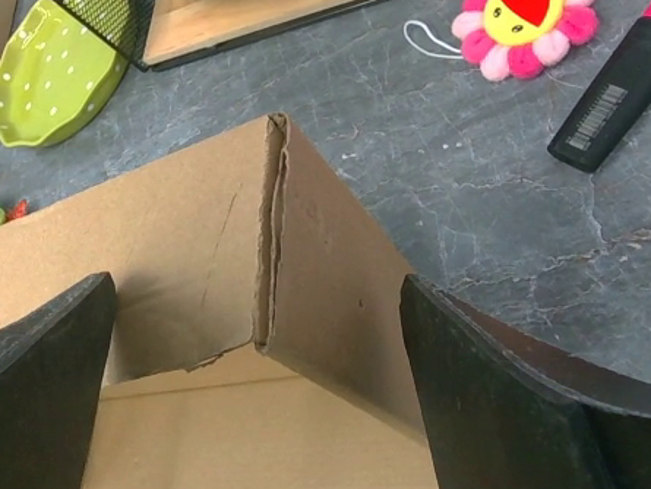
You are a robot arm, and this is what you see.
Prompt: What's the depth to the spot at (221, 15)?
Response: Approximately 41.2 centimeters.

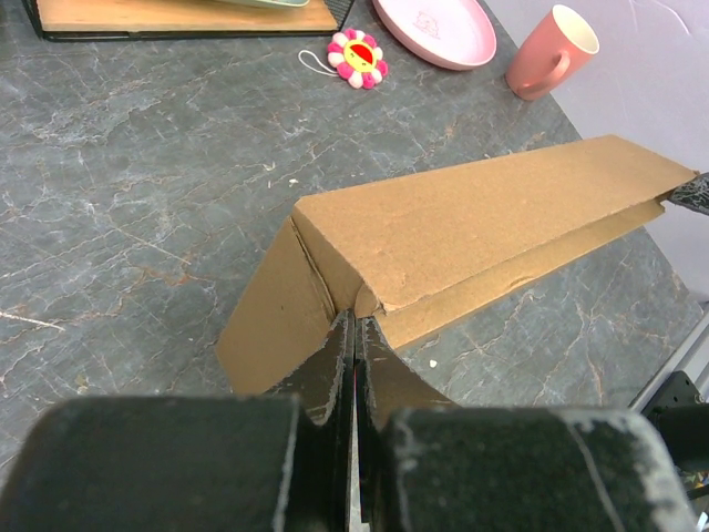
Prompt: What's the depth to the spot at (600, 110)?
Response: Approximately 66.2 centimeters.

